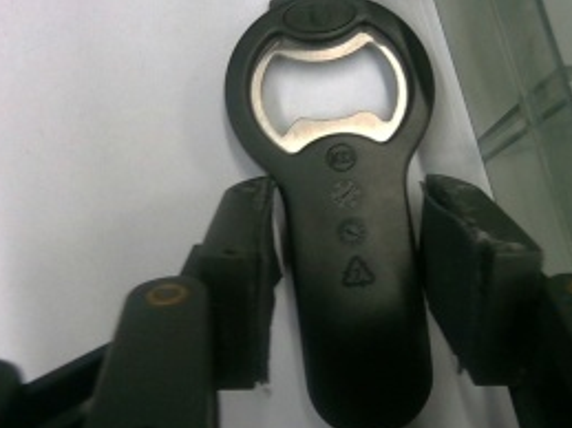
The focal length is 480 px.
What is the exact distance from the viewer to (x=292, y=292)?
9.6 cm

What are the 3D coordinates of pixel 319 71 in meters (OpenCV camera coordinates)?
(0.008, -0.034, 0.114)

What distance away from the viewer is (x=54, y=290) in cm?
11.3

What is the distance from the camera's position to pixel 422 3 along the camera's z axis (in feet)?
0.373

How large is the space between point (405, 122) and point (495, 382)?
0.055 metres

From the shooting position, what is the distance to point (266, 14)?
4.39 inches

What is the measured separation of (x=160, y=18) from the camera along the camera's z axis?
0.119 meters

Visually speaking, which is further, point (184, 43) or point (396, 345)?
point (184, 43)

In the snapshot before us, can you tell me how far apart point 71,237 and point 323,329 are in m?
0.065

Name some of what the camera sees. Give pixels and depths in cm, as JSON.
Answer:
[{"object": "black bottle opener", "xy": [347, 228], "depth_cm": 8.8}]

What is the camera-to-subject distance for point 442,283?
0.273ft

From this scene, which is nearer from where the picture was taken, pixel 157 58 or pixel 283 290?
pixel 283 290

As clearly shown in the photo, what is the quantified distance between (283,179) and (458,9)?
0.196ft

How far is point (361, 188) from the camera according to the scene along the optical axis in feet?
0.300

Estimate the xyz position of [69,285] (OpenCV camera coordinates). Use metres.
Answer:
(-0.050, 0.017, 0.113)

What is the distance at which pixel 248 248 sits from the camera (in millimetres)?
74

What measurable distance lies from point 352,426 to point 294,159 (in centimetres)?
5.5
